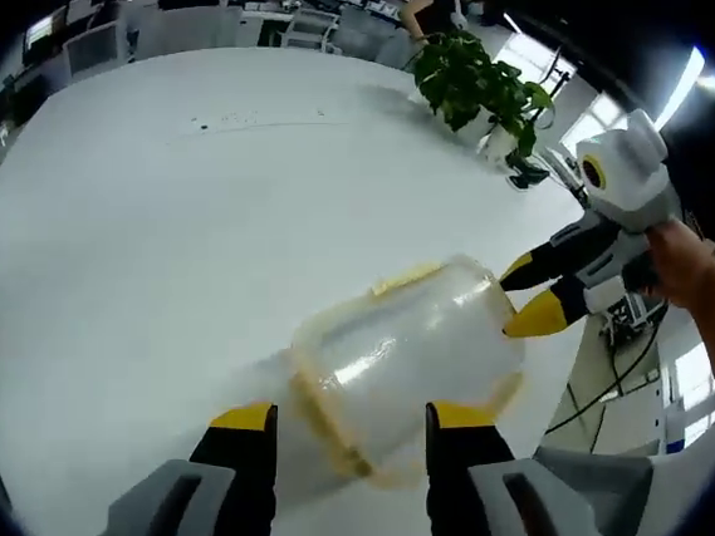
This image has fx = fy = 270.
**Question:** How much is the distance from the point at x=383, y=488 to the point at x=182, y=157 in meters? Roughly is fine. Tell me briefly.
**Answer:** It comes to 0.39 meters.

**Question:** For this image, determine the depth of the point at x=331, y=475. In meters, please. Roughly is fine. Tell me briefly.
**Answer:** Roughly 0.15 meters from the viewpoint.

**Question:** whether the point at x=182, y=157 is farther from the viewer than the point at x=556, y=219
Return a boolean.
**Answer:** false

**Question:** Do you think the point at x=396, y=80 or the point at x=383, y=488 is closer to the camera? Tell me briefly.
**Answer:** The point at x=383, y=488 is closer to the camera.

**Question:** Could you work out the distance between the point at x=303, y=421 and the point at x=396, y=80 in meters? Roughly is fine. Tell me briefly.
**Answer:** About 0.99 meters, straight-line.

